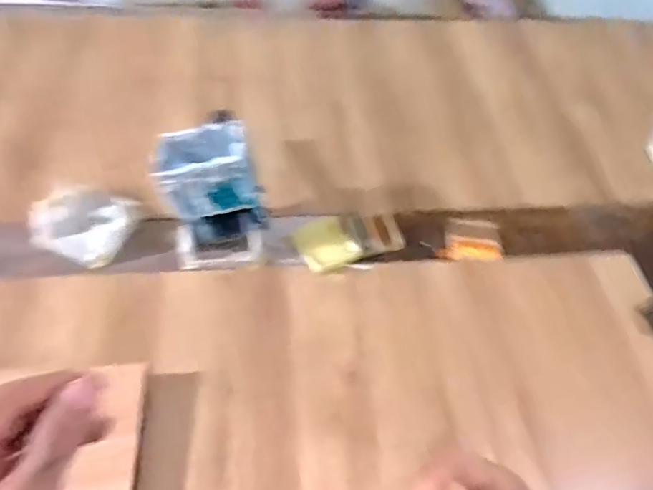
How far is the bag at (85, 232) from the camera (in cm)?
74.0
